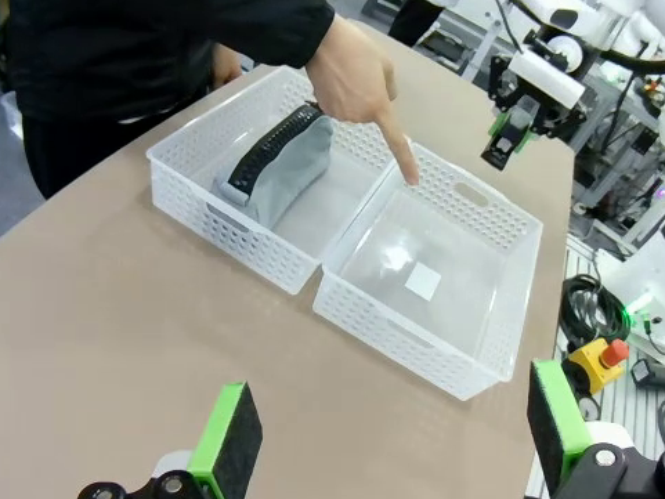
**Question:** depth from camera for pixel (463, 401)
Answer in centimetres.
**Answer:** 50.8 cm.

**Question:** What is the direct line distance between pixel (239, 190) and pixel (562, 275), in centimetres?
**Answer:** 50.2 cm.

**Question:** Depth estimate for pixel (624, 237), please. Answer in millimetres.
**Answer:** 2568 mm.

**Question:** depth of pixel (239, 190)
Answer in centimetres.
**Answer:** 49.7 cm.

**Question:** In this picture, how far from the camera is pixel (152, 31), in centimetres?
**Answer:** 58.5 cm.

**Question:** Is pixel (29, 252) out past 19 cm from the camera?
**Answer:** Yes.

